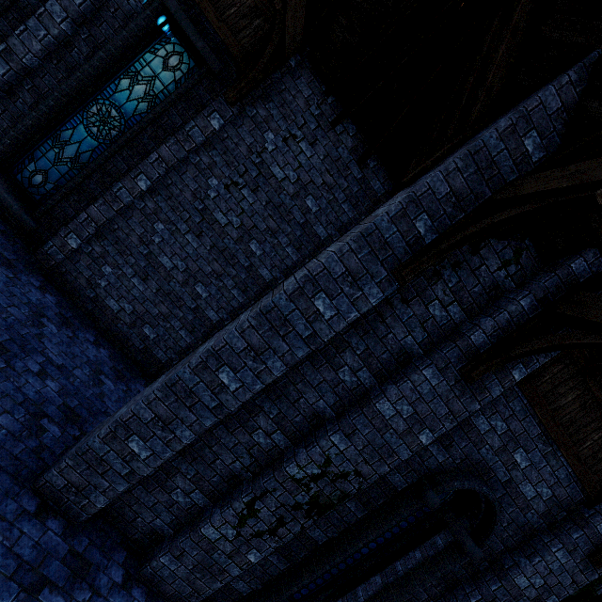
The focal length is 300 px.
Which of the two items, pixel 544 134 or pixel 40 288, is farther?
pixel 40 288

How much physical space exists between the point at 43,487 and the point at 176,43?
317 inches

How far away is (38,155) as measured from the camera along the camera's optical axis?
253 inches

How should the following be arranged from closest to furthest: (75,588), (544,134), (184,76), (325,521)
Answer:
1. (544,134)
2. (75,588)
3. (325,521)
4. (184,76)

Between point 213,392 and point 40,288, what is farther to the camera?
point 40,288

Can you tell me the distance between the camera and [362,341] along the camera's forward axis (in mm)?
4059

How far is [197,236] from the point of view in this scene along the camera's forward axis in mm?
6535

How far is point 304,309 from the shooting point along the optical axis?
3623 millimetres

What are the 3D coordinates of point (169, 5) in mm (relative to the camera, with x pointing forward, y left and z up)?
(5711, 2490, 5613)

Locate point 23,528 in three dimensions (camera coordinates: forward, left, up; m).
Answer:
(3.56, 3.29, -2.69)

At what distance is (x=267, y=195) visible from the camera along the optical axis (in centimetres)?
645

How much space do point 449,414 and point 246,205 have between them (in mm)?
5350

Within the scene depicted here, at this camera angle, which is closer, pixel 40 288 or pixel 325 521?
pixel 325 521

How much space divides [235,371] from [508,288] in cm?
375

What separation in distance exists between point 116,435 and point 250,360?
77.2 inches

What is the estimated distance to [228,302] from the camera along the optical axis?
686 centimetres

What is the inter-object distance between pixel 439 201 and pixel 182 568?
235 inches

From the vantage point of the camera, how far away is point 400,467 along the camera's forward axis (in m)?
4.49

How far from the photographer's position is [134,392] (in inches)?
255

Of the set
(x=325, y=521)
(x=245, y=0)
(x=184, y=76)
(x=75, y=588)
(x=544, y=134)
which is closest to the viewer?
(x=544, y=134)

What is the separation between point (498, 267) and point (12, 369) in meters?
7.23

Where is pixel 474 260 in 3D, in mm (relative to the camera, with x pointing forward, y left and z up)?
(3930, -2266, 534)

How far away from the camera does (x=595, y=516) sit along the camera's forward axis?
4633 millimetres
